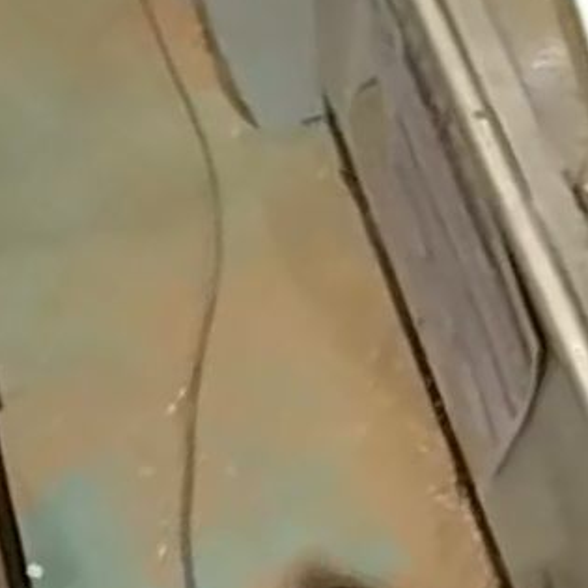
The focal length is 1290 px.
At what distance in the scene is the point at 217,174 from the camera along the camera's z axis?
1437 millimetres

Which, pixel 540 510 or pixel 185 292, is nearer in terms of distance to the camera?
pixel 540 510

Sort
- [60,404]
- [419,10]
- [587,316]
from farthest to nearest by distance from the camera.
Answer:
[60,404] → [419,10] → [587,316]

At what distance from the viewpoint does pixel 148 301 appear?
4.526 ft

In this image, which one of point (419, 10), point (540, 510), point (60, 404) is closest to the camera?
point (419, 10)

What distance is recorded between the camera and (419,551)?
1.227 m

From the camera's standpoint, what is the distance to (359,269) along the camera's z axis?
1.364 metres

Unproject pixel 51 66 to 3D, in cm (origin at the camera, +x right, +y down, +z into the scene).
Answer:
(-27.9, -26.3, 149.7)

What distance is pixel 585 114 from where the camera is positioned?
32.06 inches

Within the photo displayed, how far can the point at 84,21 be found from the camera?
4.987 ft

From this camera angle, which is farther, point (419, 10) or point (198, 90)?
point (198, 90)

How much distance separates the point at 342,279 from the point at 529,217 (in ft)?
1.930

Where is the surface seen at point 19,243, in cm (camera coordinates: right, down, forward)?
(-29.4, -5.4, 140.4)

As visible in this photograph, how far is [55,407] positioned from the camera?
1316 millimetres

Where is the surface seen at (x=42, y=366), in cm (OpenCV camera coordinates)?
(-25.8, 7.4, 134.2)

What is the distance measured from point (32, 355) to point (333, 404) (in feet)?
1.031

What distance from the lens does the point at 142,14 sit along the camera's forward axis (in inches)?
59.97

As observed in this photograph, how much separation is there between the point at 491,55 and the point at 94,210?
679 mm

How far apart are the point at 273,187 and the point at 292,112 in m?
0.089

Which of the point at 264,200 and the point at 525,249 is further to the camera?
the point at 264,200

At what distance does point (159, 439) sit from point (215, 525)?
110 millimetres

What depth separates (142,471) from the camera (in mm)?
1289

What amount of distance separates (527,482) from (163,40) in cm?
74.8
